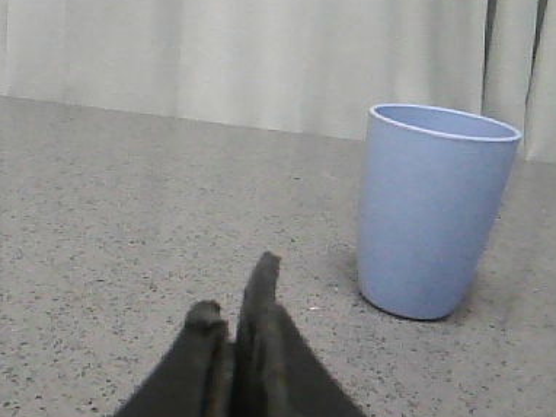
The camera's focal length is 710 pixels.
Operator: Determine the physical width of the cup. In cm, please. Number only.
Robot: 6.8
Operator: I need the length of the cup. In cm, please. Number only.
Robot: 12.1
Operator: what is distance of the cup to the camera
In cm, please. Number only.
Robot: 34.8
